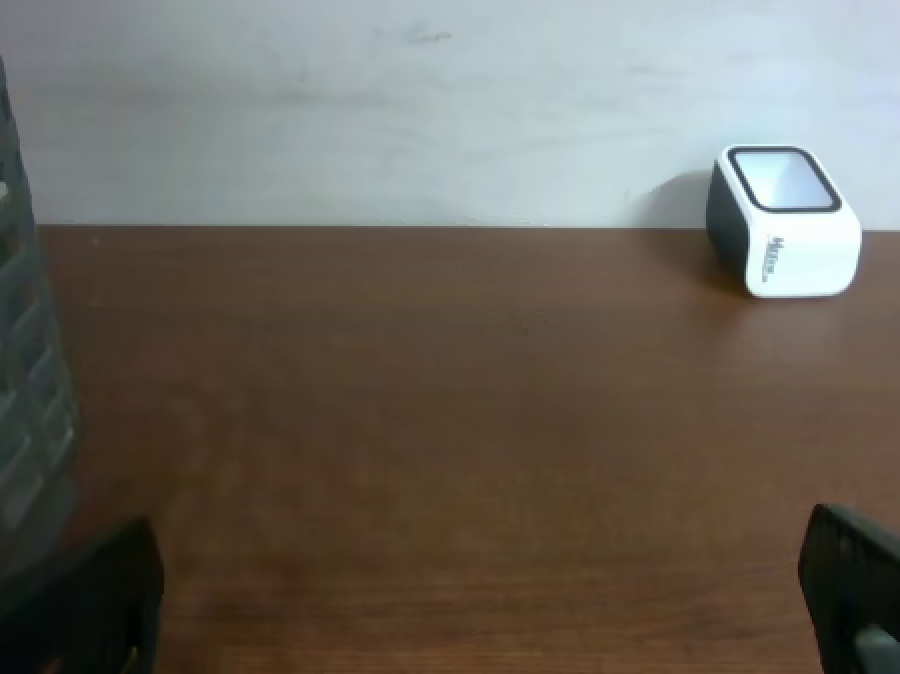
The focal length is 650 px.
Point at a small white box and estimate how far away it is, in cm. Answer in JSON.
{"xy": [785, 227], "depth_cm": 48.6}
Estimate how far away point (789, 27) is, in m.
0.54
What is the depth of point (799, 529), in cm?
31.4
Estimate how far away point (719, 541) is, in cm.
30.8
